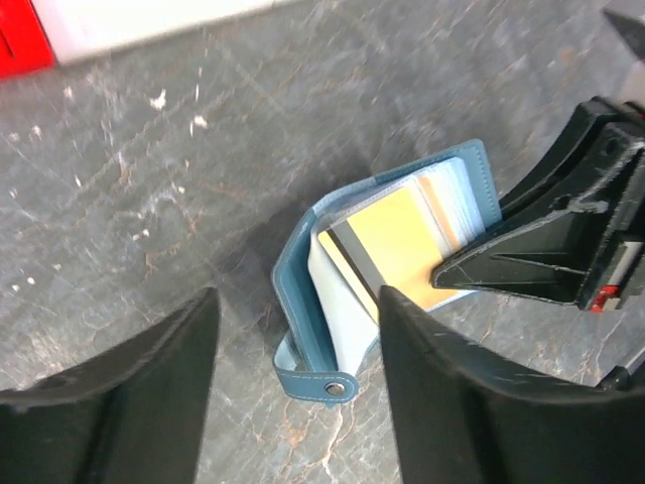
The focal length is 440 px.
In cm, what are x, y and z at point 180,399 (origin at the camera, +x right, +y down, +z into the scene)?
(-3.3, 3.6, 9.9)

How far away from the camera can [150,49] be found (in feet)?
0.796

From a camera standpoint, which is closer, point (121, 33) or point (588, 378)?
point (121, 33)

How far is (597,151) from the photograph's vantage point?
0.214 metres

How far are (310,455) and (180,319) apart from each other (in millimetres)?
198

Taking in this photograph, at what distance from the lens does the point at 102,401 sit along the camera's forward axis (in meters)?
0.061

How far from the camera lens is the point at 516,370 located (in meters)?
0.082

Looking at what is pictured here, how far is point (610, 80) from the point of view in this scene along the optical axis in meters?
0.417

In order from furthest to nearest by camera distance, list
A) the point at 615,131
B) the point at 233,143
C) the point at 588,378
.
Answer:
1. the point at 588,378
2. the point at 233,143
3. the point at 615,131

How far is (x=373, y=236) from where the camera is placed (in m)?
0.242

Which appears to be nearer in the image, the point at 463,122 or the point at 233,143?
the point at 233,143

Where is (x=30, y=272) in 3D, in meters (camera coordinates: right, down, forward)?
(-0.148, 0.016, 0.212)

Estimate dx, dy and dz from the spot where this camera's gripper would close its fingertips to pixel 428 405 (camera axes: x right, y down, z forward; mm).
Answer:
(30, 15, -58)

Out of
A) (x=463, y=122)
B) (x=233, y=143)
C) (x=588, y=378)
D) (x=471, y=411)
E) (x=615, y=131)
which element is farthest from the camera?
(x=588, y=378)

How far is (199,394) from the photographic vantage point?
0.116 metres

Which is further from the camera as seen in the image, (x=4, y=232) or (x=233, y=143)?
(x=233, y=143)

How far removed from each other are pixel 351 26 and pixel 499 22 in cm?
14.2

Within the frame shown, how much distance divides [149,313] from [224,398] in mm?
66

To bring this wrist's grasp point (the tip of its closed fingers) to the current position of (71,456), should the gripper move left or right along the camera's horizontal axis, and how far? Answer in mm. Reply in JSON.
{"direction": "left", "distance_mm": 23}

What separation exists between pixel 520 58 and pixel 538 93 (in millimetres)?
33

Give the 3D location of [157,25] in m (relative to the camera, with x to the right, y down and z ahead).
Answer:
(-0.083, -0.109, 0.215)

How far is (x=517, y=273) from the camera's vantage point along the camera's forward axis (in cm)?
25.4

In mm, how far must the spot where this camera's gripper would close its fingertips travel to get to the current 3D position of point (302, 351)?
82

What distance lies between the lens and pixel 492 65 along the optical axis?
354 mm

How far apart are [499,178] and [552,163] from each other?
0.361ft

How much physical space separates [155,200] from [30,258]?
68mm

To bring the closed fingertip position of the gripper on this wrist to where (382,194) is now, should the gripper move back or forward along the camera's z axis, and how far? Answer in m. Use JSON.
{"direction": "forward", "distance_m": 0.081}
